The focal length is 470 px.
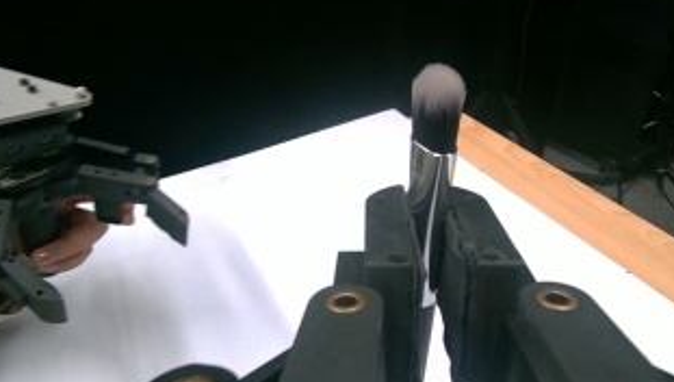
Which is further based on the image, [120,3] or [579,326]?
[120,3]

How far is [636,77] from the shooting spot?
53.91 inches

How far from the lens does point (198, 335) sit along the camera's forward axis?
15.48 inches

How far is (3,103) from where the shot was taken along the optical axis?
0.288 metres

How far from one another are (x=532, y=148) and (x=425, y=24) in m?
0.636

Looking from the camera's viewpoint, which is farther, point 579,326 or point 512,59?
point 512,59

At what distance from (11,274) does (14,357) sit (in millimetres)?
176

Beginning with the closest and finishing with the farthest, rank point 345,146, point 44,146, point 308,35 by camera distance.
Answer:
point 44,146 → point 345,146 → point 308,35

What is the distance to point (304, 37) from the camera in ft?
3.326

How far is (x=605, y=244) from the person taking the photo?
44.6 cm

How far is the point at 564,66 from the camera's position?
143.6 cm

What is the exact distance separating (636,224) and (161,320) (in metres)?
0.467

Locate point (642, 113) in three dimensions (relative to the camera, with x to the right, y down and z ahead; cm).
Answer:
(97.5, -24.6, 141.5)

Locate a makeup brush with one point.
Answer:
[434,139]

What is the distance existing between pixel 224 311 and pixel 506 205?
0.974 feet

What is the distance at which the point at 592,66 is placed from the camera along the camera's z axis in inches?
55.59

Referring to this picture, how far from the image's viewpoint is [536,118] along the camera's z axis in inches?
61.73

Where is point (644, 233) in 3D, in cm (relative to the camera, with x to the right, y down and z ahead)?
(31.4, 4.3, 45.1)
